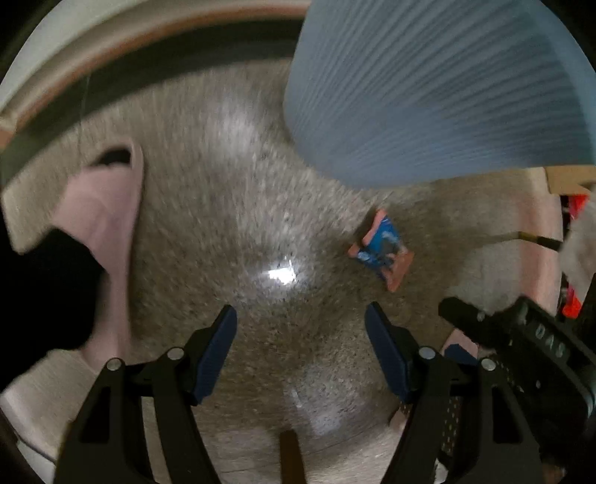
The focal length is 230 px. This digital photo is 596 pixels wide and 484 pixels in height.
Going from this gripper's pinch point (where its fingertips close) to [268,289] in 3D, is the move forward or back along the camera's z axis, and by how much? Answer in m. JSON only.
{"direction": "forward", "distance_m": 0.110}

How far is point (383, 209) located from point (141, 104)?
329 millimetres

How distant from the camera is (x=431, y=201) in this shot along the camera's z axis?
294mm

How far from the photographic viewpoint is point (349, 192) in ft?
0.84

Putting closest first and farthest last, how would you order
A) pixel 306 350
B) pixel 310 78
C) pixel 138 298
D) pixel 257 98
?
pixel 310 78 → pixel 138 298 → pixel 257 98 → pixel 306 350

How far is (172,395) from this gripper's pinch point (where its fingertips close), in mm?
89

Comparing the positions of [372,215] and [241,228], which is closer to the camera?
[241,228]

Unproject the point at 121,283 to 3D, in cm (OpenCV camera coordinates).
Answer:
(-17.8, 3.4, 17.7)

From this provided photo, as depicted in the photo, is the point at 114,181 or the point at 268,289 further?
the point at 268,289

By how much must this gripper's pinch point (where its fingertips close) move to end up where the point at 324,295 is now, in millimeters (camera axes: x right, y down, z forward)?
(29, 19, 128)

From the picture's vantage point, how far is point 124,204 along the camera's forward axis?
0.17 metres

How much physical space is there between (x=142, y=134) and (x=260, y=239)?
185 mm

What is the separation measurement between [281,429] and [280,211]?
11.98 inches

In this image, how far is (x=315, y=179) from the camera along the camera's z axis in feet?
0.81

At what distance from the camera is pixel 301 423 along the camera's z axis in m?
0.27

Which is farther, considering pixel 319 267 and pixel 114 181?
pixel 319 267

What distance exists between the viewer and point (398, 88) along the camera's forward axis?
7.8cm

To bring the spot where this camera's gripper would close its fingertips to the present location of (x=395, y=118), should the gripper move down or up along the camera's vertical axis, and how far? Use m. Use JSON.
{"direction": "up", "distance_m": 0.103}

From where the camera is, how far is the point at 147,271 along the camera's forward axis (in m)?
0.20

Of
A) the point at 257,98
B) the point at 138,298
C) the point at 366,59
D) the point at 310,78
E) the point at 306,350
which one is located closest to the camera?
the point at 366,59

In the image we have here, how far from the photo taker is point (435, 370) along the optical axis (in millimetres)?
61

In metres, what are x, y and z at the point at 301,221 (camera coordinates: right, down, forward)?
(0.003, -0.030, 0.245)

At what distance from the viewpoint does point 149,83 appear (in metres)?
0.18

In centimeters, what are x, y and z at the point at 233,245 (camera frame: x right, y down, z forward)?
(-6.7, -0.4, 22.8)

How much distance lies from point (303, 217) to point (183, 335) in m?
0.19

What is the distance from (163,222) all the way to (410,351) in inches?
9.22

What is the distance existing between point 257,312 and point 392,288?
171 mm
